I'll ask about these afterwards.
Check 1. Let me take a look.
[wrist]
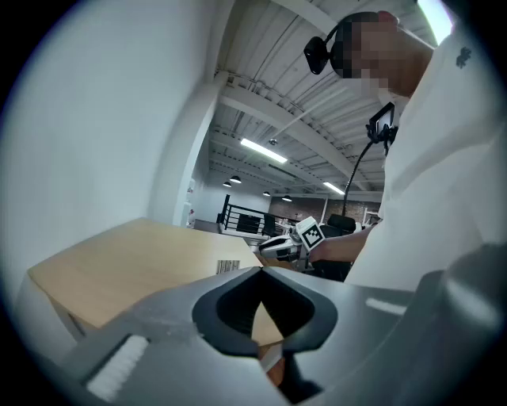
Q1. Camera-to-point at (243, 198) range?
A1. It's 4.76 metres away.

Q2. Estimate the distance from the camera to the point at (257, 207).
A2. It's 4.91 metres away.

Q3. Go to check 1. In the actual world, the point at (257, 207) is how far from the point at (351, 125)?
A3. About 4.04 metres.

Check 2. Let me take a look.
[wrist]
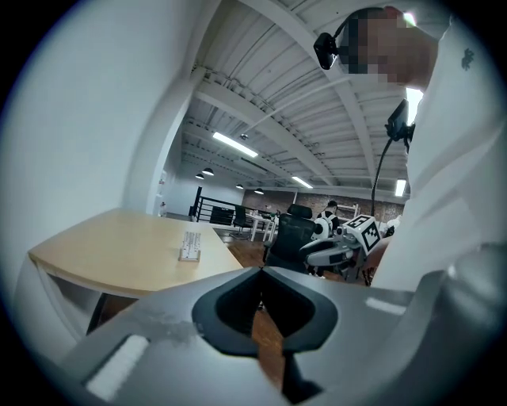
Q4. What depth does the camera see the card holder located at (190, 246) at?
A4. About 0.53 metres from the camera.

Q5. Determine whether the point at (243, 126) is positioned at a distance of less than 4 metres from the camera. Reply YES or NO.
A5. YES.

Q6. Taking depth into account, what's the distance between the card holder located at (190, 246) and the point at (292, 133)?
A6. Just about 3.35 metres.

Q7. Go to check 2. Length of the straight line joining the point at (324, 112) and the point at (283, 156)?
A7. Roughly 2.16 metres in a straight line.

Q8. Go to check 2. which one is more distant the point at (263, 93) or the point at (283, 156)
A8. Probably the point at (283, 156).

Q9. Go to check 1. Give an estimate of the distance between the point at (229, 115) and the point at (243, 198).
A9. Somewhere around 2.95 metres.

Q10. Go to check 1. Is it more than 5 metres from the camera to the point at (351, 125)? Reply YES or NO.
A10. NO.

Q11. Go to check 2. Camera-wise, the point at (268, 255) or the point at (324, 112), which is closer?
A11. That would be the point at (268, 255).

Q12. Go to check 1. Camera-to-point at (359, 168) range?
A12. Its depth is about 2.96 metres.

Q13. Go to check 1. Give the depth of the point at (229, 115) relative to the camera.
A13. Somewhere near 2.48 metres.

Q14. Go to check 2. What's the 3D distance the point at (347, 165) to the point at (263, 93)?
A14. Best guess: 3.43 metres.

